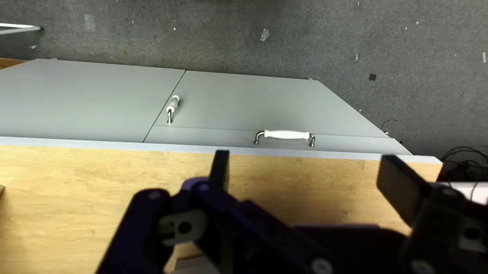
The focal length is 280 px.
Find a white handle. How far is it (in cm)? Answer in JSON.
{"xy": [287, 134], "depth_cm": 58.7}
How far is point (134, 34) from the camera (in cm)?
121.0
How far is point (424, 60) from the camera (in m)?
1.352
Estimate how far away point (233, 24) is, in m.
1.219
